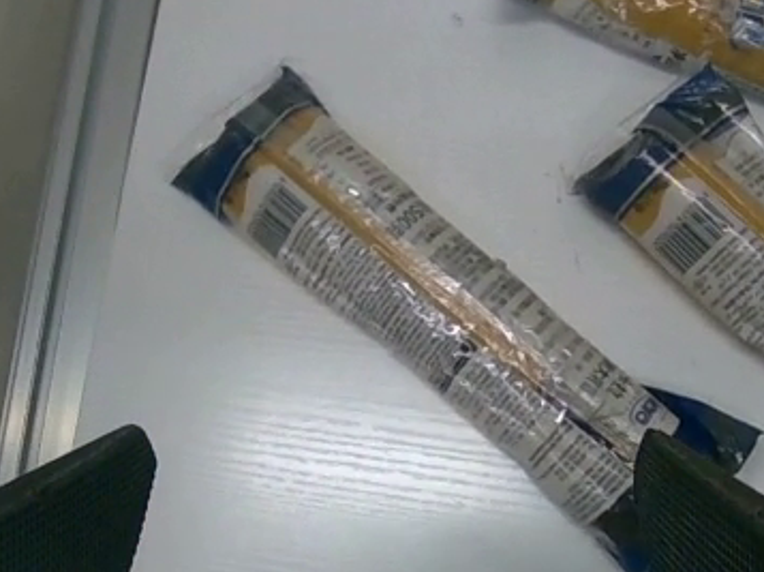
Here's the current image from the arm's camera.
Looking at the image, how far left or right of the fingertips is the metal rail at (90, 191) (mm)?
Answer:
165 mm to the left
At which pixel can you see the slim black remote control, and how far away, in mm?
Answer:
not in view
